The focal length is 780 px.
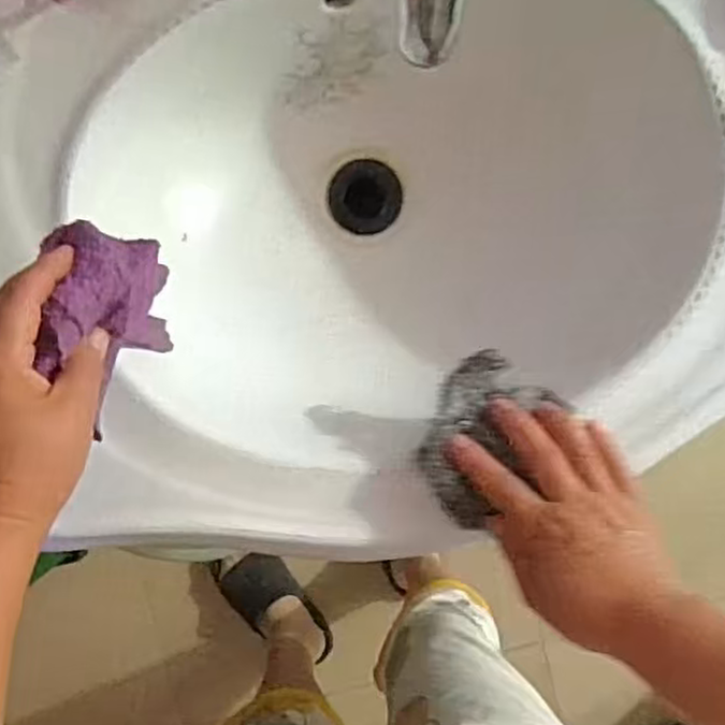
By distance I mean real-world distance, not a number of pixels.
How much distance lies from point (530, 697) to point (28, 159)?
0.556 meters

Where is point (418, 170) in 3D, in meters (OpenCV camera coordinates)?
(0.041, -0.147, 0.639)

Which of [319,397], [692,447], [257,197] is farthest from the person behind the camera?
[692,447]

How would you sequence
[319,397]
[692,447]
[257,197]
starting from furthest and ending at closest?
1. [692,447]
2. [257,197]
3. [319,397]

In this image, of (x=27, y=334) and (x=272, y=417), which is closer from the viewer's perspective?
(x=27, y=334)

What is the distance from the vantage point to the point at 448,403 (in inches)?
19.83

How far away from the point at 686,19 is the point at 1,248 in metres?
0.445

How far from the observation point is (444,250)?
65.2cm

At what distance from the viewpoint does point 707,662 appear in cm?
39.2

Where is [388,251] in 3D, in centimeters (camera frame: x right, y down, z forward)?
(1.9, -8.7, 66.0)

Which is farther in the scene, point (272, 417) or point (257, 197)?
point (257, 197)

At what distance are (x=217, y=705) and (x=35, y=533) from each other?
96.0cm

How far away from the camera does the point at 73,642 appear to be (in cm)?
112.2

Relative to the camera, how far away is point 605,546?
17.53 inches

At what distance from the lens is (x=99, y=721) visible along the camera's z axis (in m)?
1.127

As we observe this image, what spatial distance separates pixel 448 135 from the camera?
0.627m

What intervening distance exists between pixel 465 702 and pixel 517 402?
272 millimetres

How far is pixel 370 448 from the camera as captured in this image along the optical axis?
51.2 cm

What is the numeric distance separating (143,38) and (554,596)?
413 millimetres

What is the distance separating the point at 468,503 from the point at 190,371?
203 millimetres

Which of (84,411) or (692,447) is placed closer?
(84,411)

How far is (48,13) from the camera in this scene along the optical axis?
1.557 ft

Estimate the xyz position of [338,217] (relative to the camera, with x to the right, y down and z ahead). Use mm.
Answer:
(-22, -114, 653)
